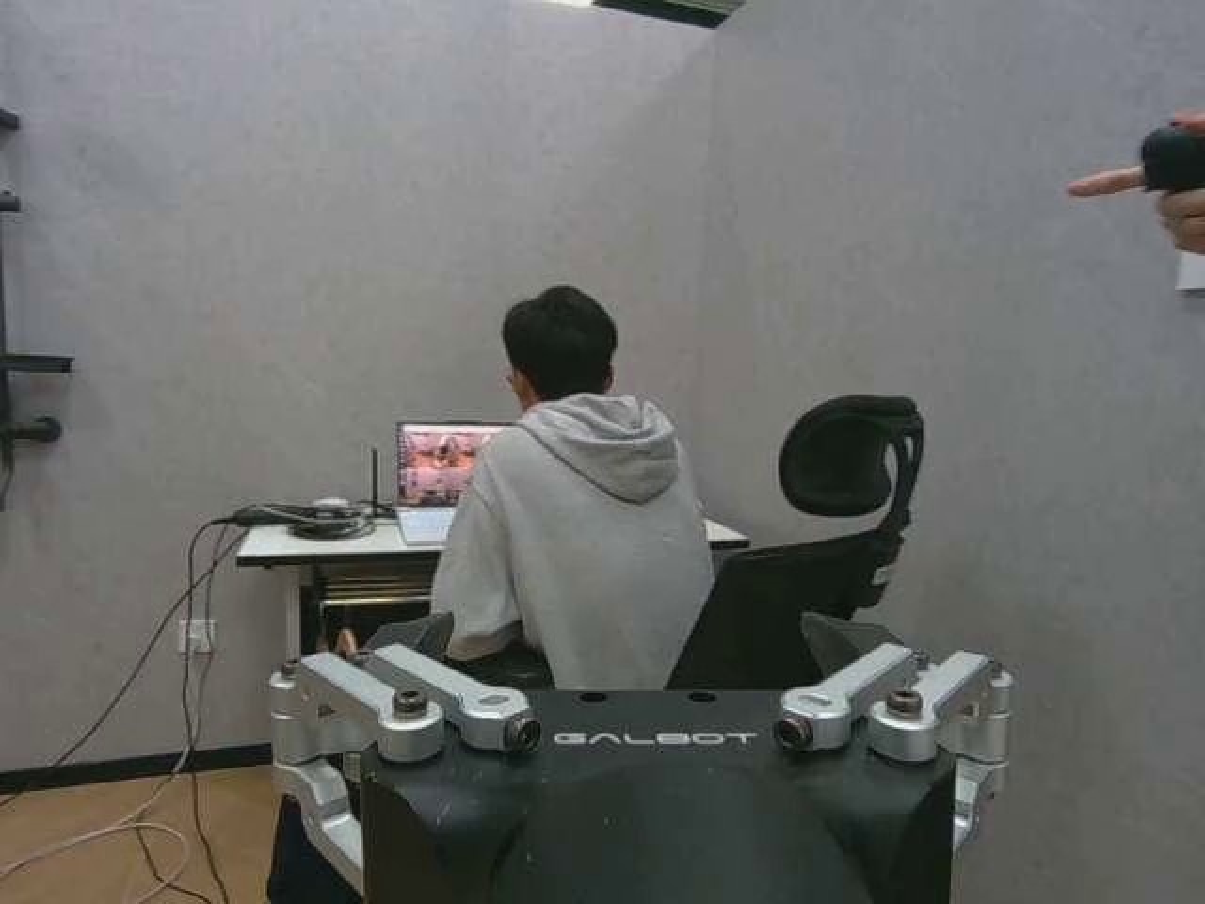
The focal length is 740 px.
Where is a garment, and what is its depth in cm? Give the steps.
Pixel: (578, 556)
Opposite edges: (550, 666), (622, 397)
Span in pixels = sqrt((622 - 550)^2 + (666 - 397)^2) = 278 px
Actual span: about 42.2 cm
Distance from the camera = focal length * actual span / span in pixels = 740 * 42.2 / 278 = 112.3 cm
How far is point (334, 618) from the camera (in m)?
1.60
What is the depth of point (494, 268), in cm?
210.7
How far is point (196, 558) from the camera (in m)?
1.96
